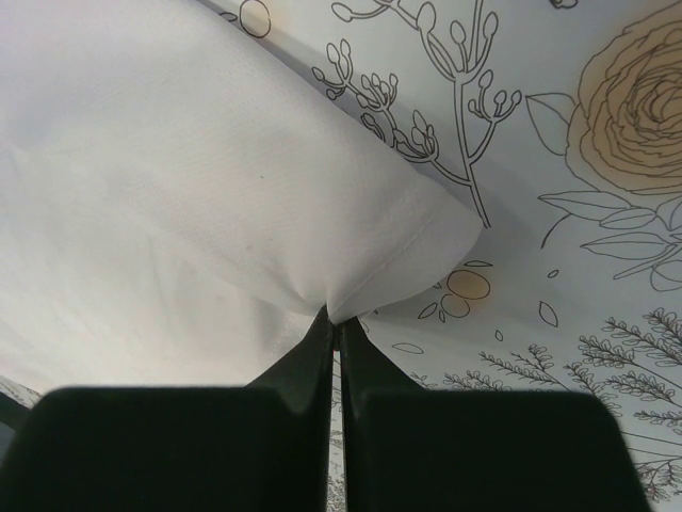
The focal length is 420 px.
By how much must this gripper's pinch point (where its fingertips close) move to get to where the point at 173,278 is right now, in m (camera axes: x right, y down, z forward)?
(-0.073, -0.011, 0.035)

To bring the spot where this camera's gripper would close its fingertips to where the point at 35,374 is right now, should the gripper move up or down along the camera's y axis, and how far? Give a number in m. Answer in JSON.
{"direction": "down", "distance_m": 0.071}

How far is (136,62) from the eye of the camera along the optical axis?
0.12m

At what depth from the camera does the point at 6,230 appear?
22.1 centimetres

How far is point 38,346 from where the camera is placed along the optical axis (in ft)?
0.98

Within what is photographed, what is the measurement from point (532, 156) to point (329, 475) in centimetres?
8.3

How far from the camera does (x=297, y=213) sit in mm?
131

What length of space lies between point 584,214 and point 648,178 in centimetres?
1.5

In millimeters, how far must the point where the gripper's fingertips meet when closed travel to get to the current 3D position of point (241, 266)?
40

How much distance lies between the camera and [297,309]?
15.8 cm

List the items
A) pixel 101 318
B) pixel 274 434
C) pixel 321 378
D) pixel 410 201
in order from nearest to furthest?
pixel 274 434 < pixel 321 378 < pixel 410 201 < pixel 101 318

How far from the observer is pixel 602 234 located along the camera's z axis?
103mm

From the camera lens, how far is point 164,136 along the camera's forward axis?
0.13 m

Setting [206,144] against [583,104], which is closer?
[583,104]

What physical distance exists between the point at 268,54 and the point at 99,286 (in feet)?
0.54

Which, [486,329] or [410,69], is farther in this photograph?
[486,329]

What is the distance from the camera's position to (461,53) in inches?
3.61

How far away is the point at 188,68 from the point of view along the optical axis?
117mm

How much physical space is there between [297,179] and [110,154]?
75mm

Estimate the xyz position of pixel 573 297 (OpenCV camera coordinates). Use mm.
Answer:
(65, 10, 116)

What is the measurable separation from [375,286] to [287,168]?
0.04 metres

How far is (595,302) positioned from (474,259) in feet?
0.11

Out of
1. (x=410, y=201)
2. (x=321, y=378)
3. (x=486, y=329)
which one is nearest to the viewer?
(x=321, y=378)

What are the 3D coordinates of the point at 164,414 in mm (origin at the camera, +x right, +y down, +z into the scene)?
(-14, 12, 33)

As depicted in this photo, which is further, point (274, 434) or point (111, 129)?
point (111, 129)

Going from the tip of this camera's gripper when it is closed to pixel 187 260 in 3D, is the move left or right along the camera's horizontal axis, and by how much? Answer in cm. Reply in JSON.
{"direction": "left", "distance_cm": 6.2}

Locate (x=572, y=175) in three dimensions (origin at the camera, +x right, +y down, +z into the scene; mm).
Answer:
(54, -20, 98)
